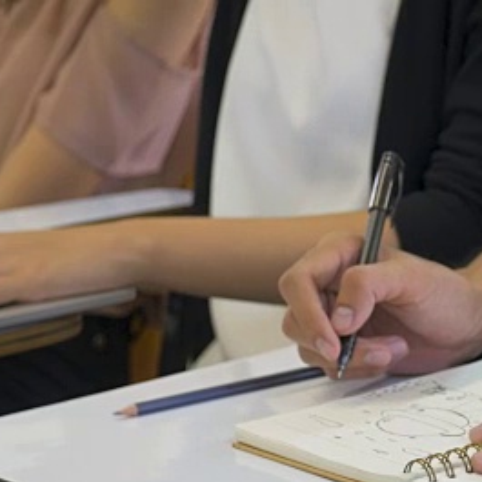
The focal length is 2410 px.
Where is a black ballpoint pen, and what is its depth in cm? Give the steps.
Pixel: (375, 230)
Edge pixels: (339, 379), (393, 153)
Apparent span = sqrt((393 - 339)**2 + (379 - 153)**2) = 232 px
Physical span ~ 13.9 cm
Distance = focal length * physical span / apparent span = 2410 * 13.9 / 232 = 144.4 cm
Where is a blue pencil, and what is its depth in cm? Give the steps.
Pixel: (219, 391)
Edge pixels: (115, 413), (321, 370)
Apparent span = sqrt((321 - 115)**2 + (413 - 370)**2) = 210 px
Physical span ~ 11.9 cm
Distance = focal length * physical span / apparent span = 2410 * 11.9 / 210 = 136.6 cm
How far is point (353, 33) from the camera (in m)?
1.75
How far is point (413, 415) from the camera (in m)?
1.30
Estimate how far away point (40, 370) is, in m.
1.94
